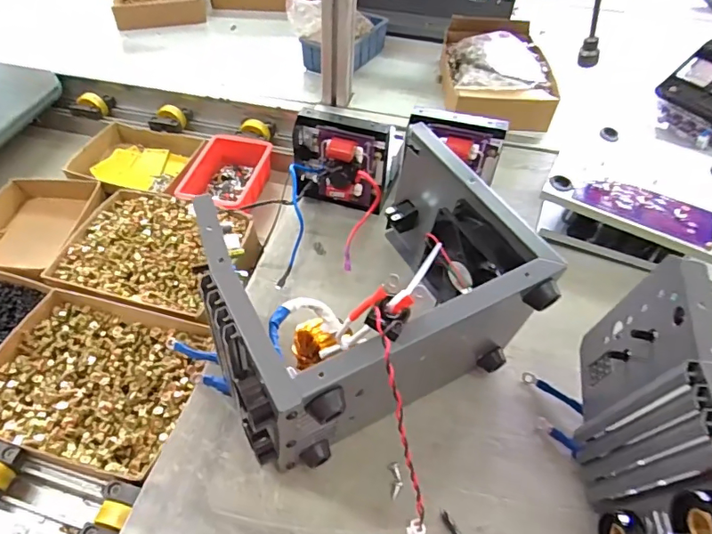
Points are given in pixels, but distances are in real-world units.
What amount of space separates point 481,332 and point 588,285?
151 millimetres

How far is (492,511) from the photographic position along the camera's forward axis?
0.387 meters

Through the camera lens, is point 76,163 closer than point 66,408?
No

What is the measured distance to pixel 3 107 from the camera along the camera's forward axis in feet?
2.398

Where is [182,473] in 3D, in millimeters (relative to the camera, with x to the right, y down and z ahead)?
(-143, 170, 399)

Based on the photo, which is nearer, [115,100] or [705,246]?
[705,246]

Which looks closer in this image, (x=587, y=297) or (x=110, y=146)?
(x=587, y=297)

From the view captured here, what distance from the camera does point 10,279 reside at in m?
0.587

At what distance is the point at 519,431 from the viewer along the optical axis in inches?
17.18

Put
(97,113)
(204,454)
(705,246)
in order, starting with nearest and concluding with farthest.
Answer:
(204,454) → (705,246) → (97,113)

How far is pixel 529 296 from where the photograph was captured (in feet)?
1.213

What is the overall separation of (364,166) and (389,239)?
8.6 centimetres

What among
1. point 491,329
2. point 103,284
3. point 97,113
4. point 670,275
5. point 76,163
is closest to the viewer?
point 670,275

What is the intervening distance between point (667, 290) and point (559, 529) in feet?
0.621

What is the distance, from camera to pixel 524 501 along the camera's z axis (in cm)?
39.2

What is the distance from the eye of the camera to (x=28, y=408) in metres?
0.469

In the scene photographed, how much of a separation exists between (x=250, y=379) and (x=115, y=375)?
26.4cm

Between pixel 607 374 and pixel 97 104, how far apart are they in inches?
32.38

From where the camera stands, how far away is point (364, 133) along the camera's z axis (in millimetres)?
540

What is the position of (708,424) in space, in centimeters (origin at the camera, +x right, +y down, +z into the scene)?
(18.7, 8.4, 28.1)

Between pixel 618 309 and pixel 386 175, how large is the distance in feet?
0.960

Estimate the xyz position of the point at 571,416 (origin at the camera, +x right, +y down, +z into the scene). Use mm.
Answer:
(180, 125, 433)

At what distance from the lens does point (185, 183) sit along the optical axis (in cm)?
69.4
